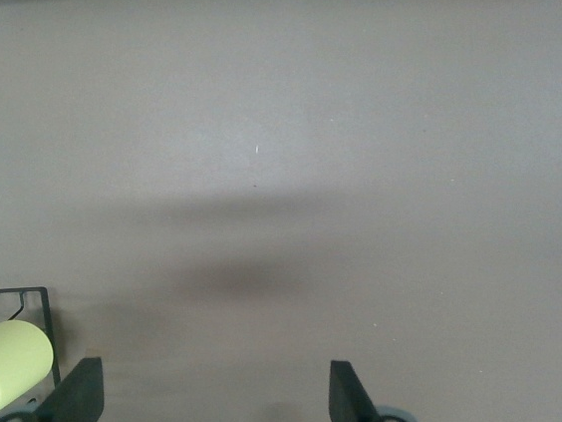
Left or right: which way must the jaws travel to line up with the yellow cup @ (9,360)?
left
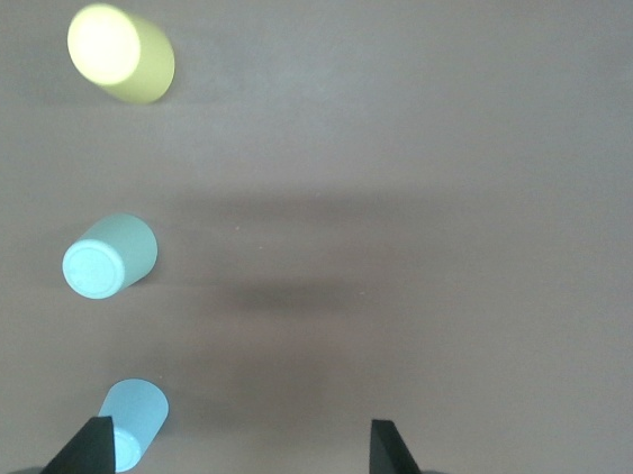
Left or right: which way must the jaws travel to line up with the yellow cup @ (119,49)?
left
